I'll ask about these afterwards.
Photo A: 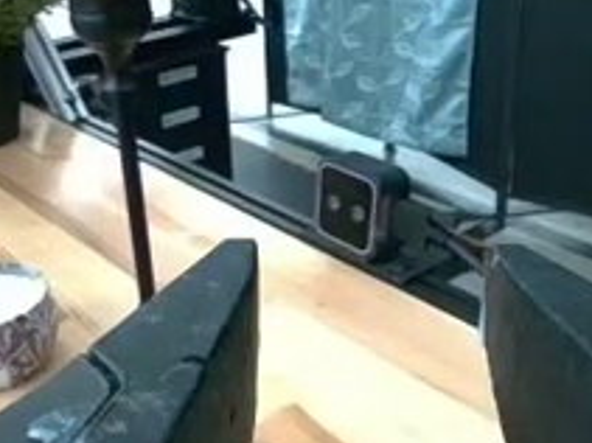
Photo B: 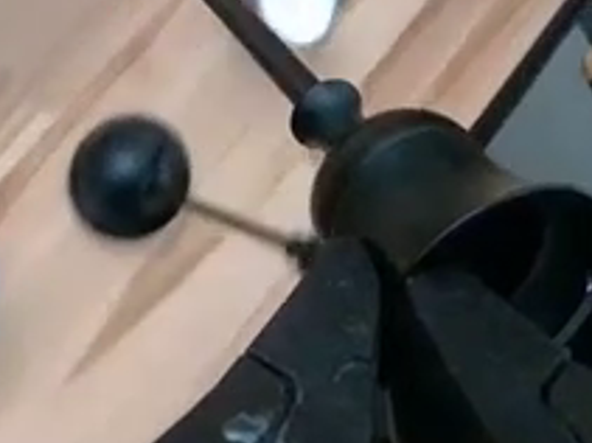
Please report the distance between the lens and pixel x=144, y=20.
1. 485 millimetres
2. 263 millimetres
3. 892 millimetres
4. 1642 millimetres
1
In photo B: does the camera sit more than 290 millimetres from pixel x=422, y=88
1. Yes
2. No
1
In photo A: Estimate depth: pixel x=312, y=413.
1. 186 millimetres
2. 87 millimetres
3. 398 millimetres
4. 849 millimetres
3
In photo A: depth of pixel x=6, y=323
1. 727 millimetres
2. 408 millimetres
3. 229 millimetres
2
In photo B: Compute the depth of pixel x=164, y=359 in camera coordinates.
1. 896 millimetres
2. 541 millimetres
2
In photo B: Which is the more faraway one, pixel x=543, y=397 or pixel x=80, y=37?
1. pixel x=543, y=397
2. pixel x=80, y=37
2
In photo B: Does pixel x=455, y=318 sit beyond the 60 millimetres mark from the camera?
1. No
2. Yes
2
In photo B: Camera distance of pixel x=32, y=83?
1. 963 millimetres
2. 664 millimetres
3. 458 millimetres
3
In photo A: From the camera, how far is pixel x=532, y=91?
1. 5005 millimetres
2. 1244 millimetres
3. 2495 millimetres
3
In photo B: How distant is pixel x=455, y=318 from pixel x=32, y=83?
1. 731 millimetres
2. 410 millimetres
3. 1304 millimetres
2
